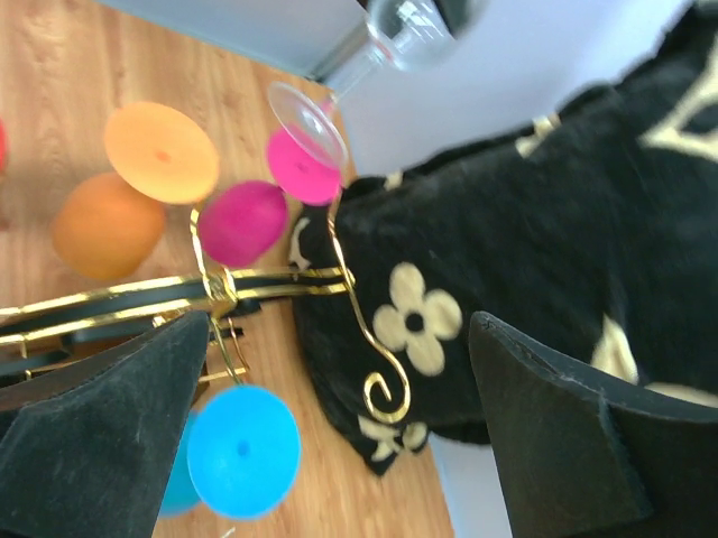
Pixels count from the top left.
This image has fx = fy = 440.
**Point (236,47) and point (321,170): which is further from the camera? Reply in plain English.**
Comparing point (236,47) with point (321,170), the object at greater depth is point (236,47).

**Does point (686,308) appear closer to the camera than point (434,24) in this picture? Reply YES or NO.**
NO

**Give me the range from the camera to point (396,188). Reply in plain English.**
The distance between the lens and point (396,188) is 57.2cm.

